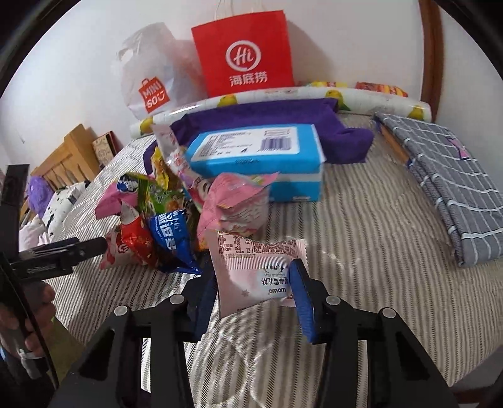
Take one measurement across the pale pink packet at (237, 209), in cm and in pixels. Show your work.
True size ≈ 5.4 cm
Opposite edges: (204, 201), (266, 217)
Size in pixels = √((266 − 204)² + (217 − 201)²) = 64 px
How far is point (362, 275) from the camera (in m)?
0.142
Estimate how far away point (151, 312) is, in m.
0.069
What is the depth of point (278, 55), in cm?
34.1
